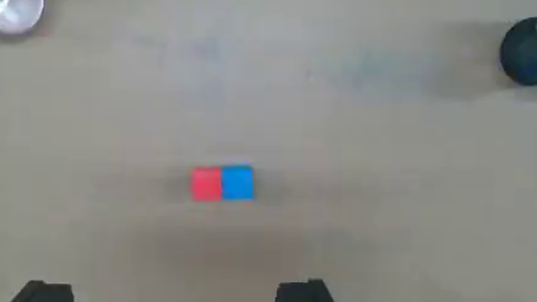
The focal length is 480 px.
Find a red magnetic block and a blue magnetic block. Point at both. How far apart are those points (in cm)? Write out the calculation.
Red magnetic block: pixel (206, 178), depth ≈ 55.9 cm
Blue magnetic block: pixel (236, 177), depth ≈ 56.0 cm
Offset in the image plane ≈ 3.5 cm
Depth offset = 56.0 - 55.9 = 0.1 cm
Total distance = √(offset in the image plane² + depth offset²) = √(3.5² + 0.1²) = 3.5 cm
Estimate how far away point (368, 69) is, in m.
0.58
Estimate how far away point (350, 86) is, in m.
0.58
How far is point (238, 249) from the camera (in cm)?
60.1
